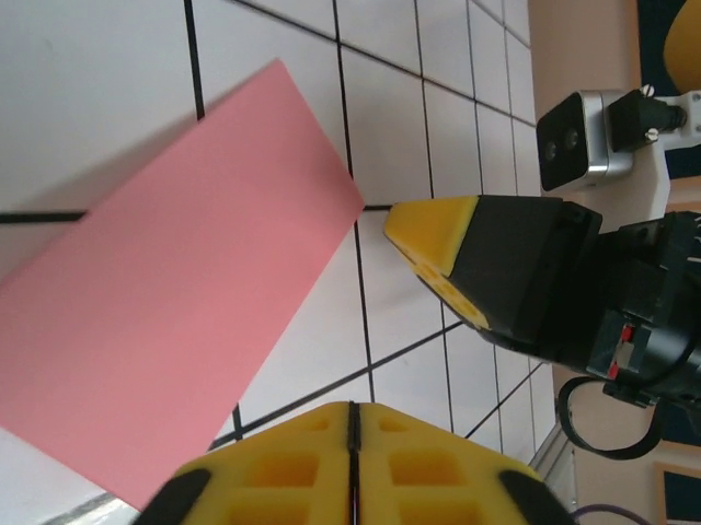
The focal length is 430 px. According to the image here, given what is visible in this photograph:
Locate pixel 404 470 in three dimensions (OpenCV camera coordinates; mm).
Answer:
(9, 34, 71)

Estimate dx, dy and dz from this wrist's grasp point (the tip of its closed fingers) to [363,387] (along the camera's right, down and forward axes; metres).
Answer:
(0.008, 0.042, 0.174)

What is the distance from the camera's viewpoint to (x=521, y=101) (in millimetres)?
522

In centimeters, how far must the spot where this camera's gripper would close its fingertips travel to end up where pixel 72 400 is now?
10.9

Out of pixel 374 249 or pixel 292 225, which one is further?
pixel 374 249

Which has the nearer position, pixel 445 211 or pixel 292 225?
pixel 445 211

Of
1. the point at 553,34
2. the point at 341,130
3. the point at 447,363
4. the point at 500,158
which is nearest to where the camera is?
the point at 341,130

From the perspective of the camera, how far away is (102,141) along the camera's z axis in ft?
0.511

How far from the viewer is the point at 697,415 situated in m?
0.186

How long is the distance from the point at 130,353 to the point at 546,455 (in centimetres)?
53.8

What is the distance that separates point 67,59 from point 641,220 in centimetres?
23.4

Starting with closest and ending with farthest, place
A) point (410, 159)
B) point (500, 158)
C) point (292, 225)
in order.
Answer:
point (292, 225) → point (410, 159) → point (500, 158)

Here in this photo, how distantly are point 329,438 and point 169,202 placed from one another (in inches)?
5.28

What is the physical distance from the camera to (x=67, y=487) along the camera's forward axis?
0.472ft

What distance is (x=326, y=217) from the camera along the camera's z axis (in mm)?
247

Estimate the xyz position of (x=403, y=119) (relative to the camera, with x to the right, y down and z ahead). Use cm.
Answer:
(4.0, -10.5, 31.3)

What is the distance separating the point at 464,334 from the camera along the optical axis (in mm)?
379

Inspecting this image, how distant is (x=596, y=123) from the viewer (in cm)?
19.6

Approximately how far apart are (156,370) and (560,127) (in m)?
0.218

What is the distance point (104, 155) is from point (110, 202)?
0.017m

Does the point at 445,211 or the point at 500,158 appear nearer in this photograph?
the point at 445,211

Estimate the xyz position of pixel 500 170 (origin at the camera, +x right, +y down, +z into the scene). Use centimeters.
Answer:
(16.0, -10.1, 45.8)

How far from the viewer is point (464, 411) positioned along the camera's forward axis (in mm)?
374

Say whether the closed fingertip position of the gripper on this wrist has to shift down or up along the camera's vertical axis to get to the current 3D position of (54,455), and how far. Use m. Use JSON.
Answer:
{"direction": "down", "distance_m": 0.029}

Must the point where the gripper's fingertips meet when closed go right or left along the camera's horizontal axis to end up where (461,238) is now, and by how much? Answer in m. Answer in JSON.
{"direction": "right", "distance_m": 0.044}

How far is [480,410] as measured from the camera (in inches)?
15.75

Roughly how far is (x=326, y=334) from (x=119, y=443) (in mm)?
116
